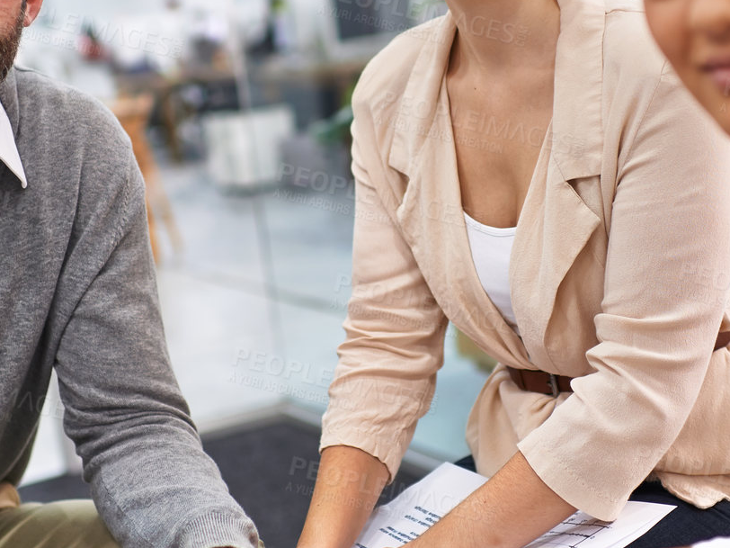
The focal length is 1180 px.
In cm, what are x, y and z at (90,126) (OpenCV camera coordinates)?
(-39, -21, 167)

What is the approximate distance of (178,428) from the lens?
1.56 meters

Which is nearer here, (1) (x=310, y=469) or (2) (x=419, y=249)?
(2) (x=419, y=249)

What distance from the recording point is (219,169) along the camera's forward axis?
168 inches

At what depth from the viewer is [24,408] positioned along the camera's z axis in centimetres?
169

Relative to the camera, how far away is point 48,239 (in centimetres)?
157

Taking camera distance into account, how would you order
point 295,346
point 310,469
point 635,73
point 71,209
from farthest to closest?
point 295,346, point 310,469, point 71,209, point 635,73

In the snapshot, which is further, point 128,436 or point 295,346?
point 295,346

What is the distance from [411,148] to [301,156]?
2436 mm

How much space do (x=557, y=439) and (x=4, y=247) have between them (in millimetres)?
764

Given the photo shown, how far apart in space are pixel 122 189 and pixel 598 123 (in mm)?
670

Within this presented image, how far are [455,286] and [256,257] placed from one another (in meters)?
2.92

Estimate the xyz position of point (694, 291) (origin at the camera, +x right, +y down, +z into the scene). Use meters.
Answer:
(0.37, 0.02, 1.30)

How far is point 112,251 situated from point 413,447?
205 cm

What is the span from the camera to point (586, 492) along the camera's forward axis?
133 centimetres

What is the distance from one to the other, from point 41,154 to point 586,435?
0.82 metres

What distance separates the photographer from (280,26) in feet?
12.5

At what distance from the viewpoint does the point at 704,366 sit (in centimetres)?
134

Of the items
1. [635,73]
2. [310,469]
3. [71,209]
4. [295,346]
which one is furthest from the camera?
[295,346]

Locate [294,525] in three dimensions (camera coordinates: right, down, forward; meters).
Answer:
(-0.17, 0.60, 2.86)

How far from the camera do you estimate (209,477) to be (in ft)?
4.86

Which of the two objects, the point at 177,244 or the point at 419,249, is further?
the point at 177,244

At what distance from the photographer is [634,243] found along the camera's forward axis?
4.32 ft
